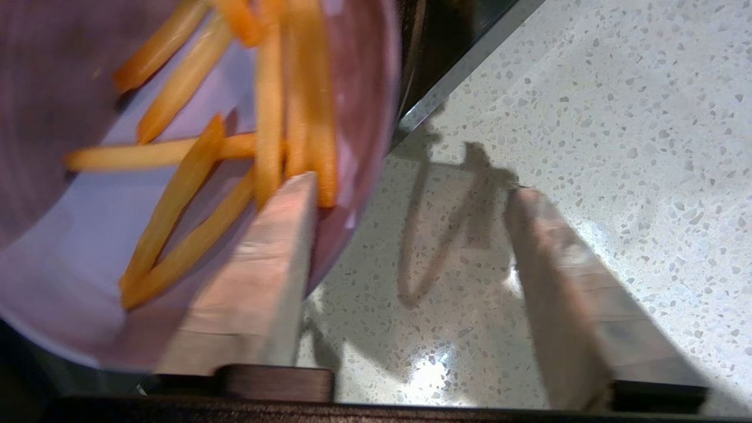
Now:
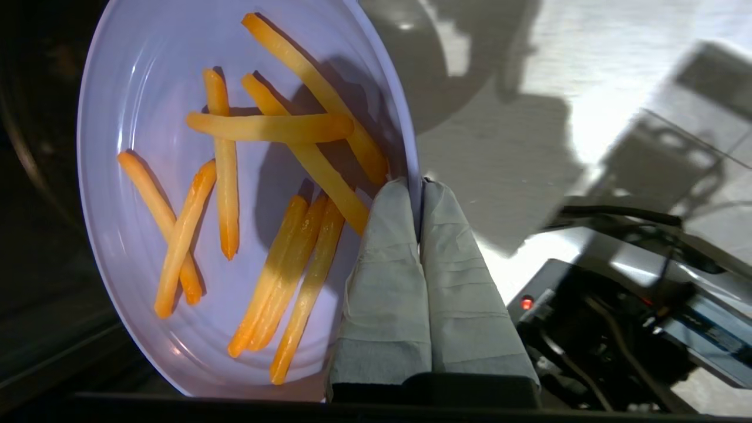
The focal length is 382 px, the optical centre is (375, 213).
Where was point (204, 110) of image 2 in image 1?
out of view
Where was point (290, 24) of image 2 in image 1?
out of view
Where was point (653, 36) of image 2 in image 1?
out of view
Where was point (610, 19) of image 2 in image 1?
out of view
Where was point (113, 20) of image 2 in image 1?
out of view
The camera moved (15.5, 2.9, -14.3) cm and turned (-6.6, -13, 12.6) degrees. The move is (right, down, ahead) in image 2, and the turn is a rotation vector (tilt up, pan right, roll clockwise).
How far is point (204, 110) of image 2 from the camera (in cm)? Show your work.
Match in image 1: out of view, so can't triangulate
Estimated depth: about 18.2 cm
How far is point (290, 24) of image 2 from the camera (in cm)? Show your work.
Match in image 1: out of view, so can't triangulate
Estimated depth: about 15.2 cm
